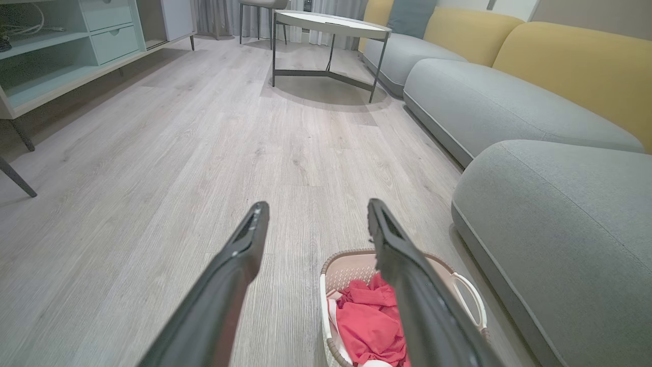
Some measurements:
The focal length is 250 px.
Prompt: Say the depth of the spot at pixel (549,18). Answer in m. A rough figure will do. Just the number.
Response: 1.8

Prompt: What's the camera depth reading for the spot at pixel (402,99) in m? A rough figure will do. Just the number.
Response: 2.0

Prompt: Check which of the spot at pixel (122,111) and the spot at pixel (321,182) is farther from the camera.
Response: spot at pixel (122,111)

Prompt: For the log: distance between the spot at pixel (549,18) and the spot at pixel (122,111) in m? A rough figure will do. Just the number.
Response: 3.0

